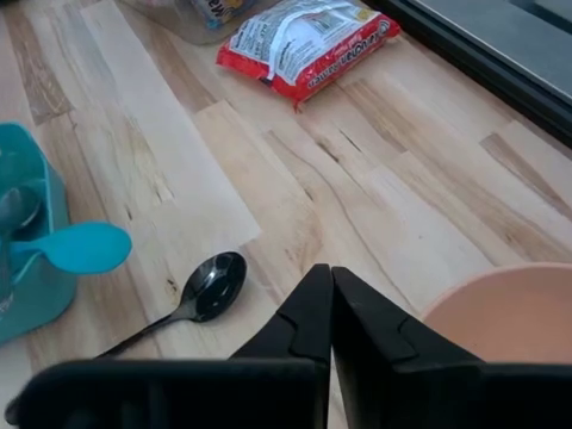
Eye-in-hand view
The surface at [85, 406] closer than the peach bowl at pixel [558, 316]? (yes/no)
yes
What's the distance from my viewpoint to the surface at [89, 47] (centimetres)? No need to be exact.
44 centimetres
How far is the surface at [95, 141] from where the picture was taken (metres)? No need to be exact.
0.36 metres
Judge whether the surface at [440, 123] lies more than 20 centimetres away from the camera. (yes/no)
yes
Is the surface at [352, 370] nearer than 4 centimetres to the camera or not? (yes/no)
no
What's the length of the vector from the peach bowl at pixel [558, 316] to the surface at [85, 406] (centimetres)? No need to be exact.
20 centimetres
